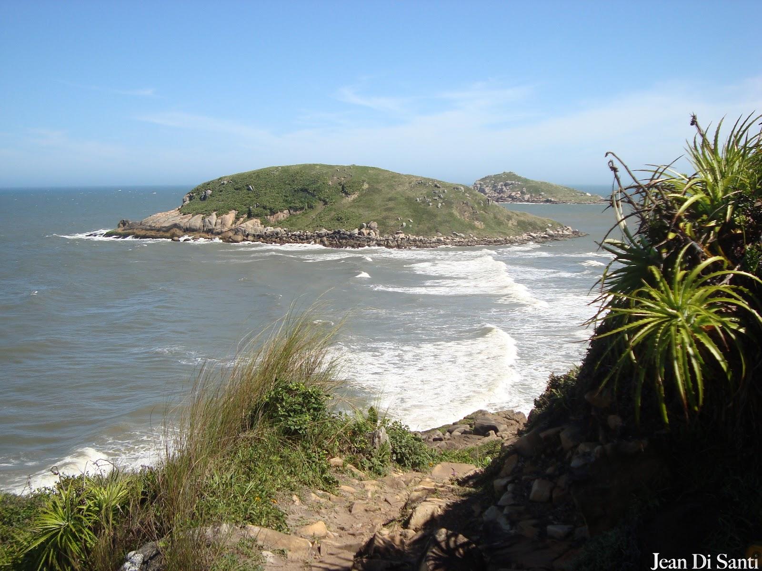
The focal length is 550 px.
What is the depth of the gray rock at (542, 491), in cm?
398.8
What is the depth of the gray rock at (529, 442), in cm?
457.4
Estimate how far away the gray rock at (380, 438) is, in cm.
609.8
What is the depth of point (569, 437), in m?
4.078
